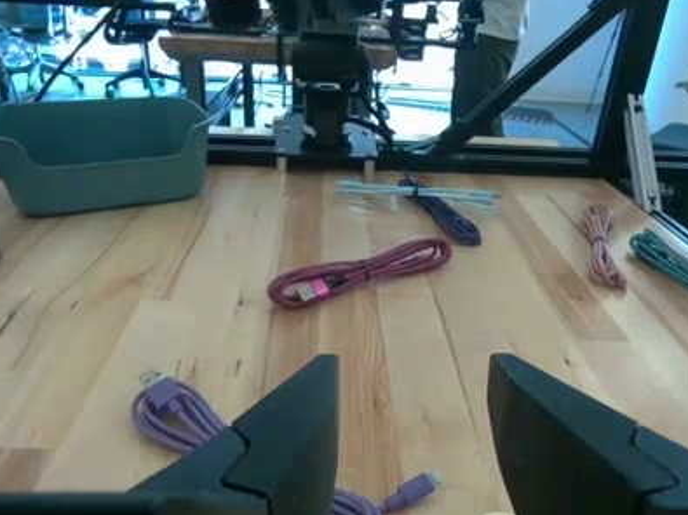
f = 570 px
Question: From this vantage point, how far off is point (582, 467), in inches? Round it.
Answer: 3 inches

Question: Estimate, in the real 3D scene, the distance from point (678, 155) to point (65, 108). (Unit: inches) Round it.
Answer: 30 inches

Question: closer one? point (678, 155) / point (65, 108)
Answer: Point (65, 108)

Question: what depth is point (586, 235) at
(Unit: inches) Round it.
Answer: 22 inches

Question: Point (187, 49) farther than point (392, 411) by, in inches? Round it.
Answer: 60 inches

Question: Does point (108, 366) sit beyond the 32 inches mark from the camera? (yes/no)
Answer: No

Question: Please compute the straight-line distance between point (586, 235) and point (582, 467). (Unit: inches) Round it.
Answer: 21 inches

